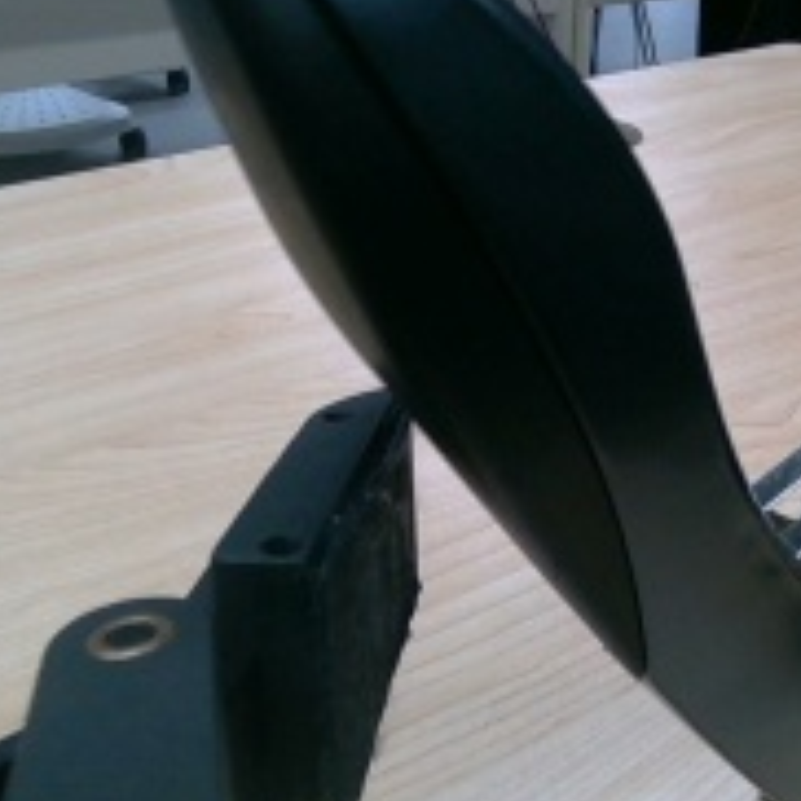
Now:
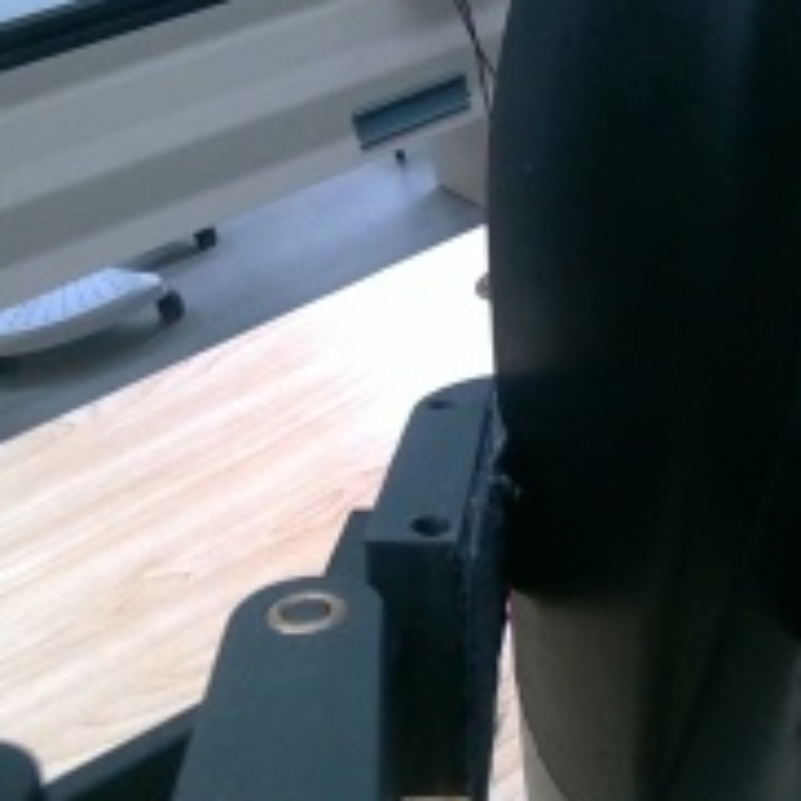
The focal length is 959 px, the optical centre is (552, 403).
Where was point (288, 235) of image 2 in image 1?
hidden
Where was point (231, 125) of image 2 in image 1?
out of view
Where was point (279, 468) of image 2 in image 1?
hidden
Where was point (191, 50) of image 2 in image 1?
out of view
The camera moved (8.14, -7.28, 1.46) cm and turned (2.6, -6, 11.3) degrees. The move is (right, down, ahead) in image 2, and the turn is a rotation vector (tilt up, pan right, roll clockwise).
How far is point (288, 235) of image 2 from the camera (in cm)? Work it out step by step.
In image 1: hidden, so can't triangulate
Depth by eye ~ 214.3 cm
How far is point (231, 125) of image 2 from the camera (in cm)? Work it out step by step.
In image 1: out of view, so can't triangulate
Depth by eye ~ 147.0 cm
